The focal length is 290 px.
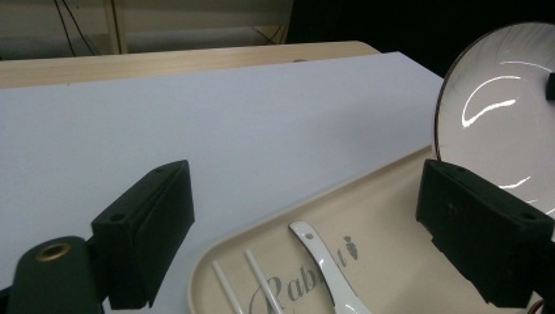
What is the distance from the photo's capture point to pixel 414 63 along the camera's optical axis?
1.908 feet

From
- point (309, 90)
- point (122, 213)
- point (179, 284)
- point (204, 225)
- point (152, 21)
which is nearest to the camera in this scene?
point (122, 213)

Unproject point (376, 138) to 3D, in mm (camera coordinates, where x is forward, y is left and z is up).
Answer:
(352, -122, 24)

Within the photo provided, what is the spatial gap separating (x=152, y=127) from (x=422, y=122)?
0.36m

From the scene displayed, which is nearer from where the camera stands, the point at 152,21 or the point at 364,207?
the point at 364,207

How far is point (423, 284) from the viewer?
0.708 ft

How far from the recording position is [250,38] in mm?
2098

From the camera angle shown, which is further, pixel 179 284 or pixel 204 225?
pixel 204 225

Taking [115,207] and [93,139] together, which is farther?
[93,139]

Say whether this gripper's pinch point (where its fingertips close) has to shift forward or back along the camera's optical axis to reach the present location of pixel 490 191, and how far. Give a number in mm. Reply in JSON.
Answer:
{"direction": "back", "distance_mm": 38}

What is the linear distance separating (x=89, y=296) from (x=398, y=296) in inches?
8.33

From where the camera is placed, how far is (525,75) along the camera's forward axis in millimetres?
240

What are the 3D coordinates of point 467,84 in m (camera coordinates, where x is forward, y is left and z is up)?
(0.238, -0.160, 0.061)

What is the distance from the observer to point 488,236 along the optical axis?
0.07 metres

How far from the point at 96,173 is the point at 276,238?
152 millimetres

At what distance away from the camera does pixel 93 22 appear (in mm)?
1204

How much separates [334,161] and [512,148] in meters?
0.15

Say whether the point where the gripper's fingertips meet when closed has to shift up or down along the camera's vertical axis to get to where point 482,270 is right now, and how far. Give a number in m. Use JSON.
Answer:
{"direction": "down", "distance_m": 0.021}

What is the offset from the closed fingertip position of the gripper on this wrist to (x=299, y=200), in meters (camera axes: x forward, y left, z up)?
(0.138, -0.009, -0.031)

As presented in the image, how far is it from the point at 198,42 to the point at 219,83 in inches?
63.42

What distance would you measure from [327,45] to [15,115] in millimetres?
531

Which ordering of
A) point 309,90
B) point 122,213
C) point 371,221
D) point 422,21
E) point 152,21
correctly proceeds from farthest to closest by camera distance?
point 152,21 → point 422,21 → point 309,90 → point 371,221 → point 122,213

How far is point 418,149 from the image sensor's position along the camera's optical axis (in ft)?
1.09

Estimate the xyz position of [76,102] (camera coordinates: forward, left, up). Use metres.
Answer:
(0.276, 0.197, 0.053)

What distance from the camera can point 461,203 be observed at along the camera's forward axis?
7.8cm

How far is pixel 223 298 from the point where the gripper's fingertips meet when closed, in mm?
110

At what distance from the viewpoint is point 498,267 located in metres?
0.07
